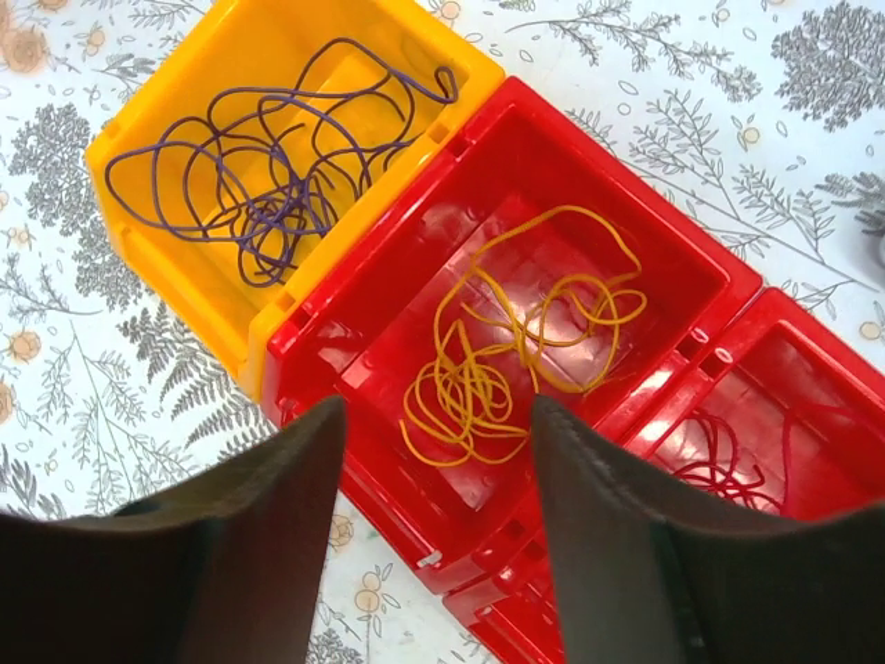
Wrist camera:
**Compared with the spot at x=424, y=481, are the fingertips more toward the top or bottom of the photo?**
top

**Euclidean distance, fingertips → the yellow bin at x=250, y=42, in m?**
0.196 meters

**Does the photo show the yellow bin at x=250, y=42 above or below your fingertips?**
above

